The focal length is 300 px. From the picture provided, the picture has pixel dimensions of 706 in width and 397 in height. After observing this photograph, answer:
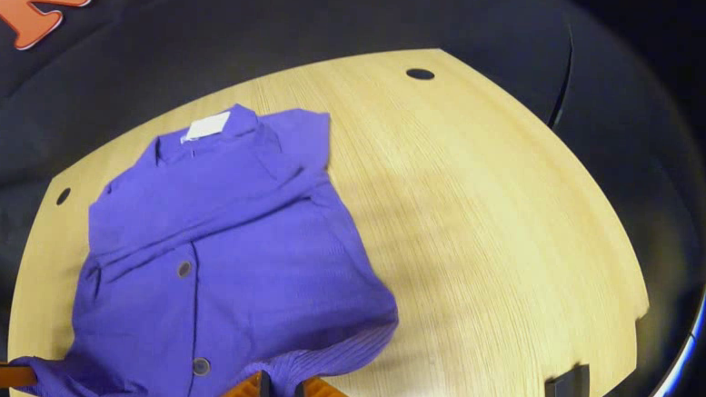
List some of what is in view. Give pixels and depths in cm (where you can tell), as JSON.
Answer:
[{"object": "garment", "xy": [224, 275], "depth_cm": 26.2}, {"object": "dark bracket", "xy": [565, 393]}]

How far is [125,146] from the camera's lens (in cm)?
50.3

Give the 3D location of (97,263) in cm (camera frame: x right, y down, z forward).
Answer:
(-33.3, 8.1, 27.0)

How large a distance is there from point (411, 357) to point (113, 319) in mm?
332

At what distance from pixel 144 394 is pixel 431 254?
1.098 ft

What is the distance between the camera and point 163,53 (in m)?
0.403

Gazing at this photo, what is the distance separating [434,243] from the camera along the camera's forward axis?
0.937ft

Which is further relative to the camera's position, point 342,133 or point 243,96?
point 243,96

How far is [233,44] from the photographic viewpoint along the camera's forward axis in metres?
0.459

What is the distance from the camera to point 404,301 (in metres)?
0.249

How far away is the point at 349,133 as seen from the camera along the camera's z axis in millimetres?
408

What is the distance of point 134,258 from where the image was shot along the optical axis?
0.272 m

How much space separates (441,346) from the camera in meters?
0.221

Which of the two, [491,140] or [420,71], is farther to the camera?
[420,71]

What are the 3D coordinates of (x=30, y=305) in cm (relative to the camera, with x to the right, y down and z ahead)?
(-58.1, 18.8, 24.8)

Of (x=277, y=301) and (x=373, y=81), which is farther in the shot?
(x=373, y=81)

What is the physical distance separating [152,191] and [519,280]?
1.582 feet

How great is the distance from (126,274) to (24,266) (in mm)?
438
